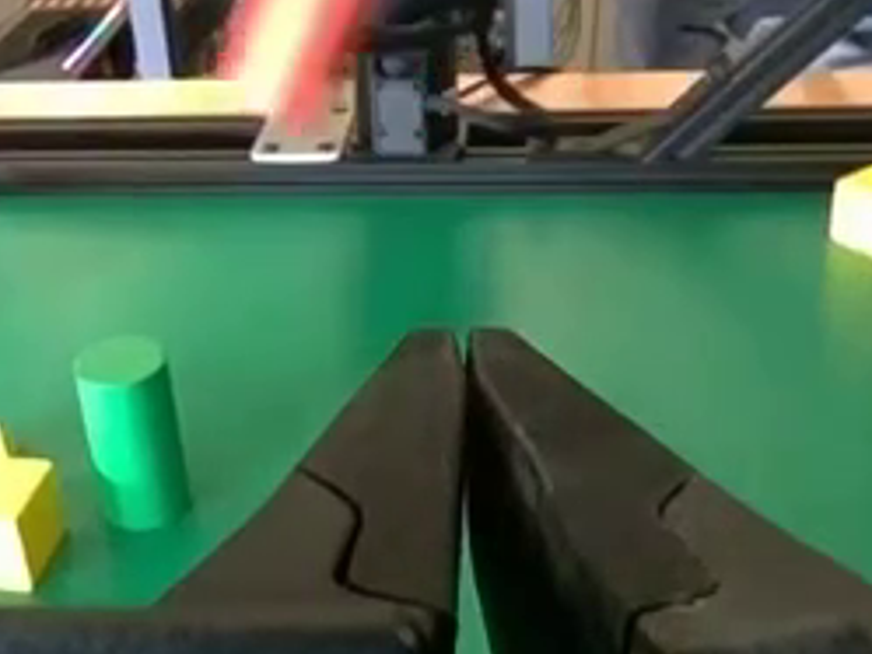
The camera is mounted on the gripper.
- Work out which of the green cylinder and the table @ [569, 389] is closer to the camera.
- The table.
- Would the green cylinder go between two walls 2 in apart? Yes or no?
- Yes.
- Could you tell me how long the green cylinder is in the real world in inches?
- Approximately 3 in.
